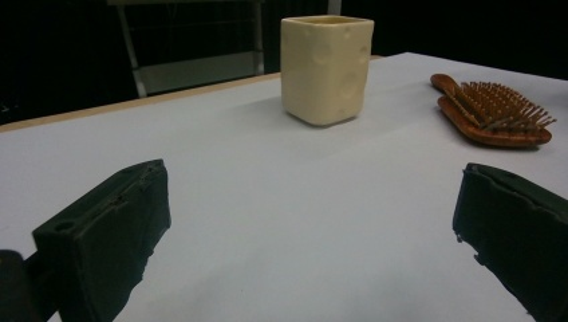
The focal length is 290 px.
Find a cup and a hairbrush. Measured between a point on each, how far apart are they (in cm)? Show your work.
Cup: at (327, 66), depth ≈ 29.9 cm
Hairbrush: at (494, 112), depth ≈ 30.7 cm
Offset in the image plane ≈ 18.5 cm
Depth offset = 30.7 - 29.9 = 0.8 cm
Distance = √(offset in the image plane² + depth offset²) = √(18.5² + 0.8²) = 18.5 cm
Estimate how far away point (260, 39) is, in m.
1.828
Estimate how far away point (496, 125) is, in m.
0.294
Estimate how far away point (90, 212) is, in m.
0.060
